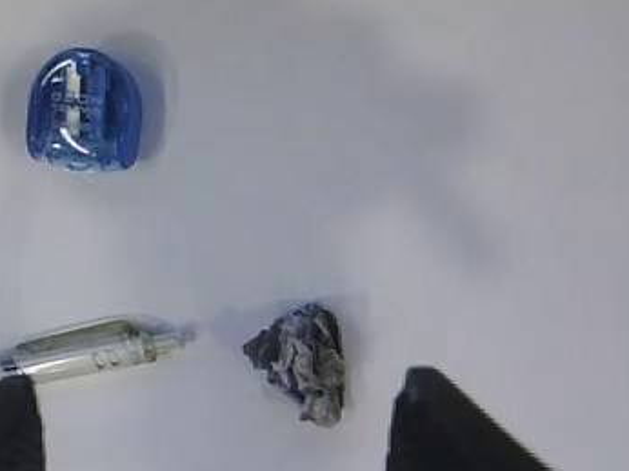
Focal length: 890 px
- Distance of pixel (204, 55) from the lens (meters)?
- The depth is 0.301 m.
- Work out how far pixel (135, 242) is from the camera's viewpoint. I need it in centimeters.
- Roughly 30.2 cm.
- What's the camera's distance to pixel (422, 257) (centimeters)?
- 29.3 cm, roughly.
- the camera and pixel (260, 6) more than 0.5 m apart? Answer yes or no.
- No
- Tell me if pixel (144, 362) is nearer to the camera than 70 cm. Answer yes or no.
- Yes
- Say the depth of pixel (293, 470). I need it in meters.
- 0.296 m.
